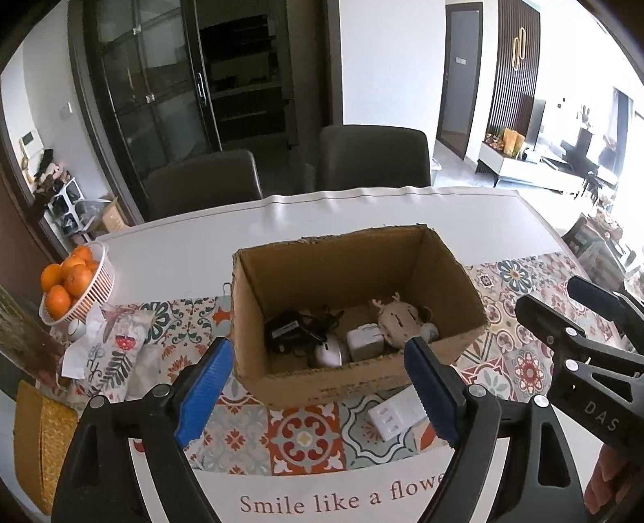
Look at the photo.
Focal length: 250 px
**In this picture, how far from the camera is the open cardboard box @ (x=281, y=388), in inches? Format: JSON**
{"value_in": 7.7}

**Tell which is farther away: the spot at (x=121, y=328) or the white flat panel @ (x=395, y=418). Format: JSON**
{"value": "spot at (x=121, y=328)"}

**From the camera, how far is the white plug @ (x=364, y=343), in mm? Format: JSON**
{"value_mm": 295}

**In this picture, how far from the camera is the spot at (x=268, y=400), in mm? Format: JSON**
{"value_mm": 229}

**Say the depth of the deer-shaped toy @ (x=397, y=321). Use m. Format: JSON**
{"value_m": 0.311}

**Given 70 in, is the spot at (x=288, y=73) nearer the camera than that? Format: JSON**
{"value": true}

